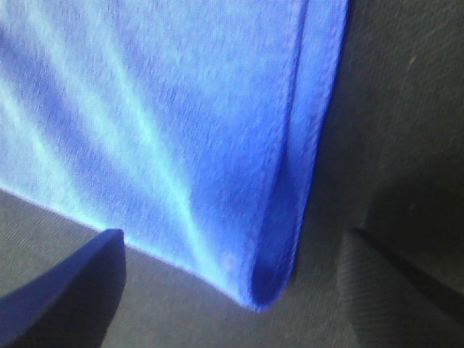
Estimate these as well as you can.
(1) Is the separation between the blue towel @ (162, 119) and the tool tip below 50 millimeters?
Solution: No
